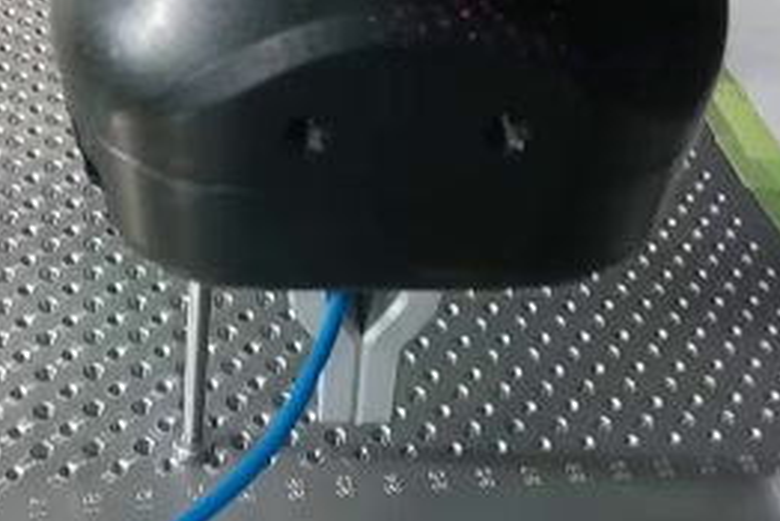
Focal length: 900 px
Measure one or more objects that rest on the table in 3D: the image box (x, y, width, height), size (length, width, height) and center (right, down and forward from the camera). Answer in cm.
1. metal rod: [182, 283, 29, 173]; [0.8, 0.6, 9.1]; [-7.1, 4.3, 32.6] cm

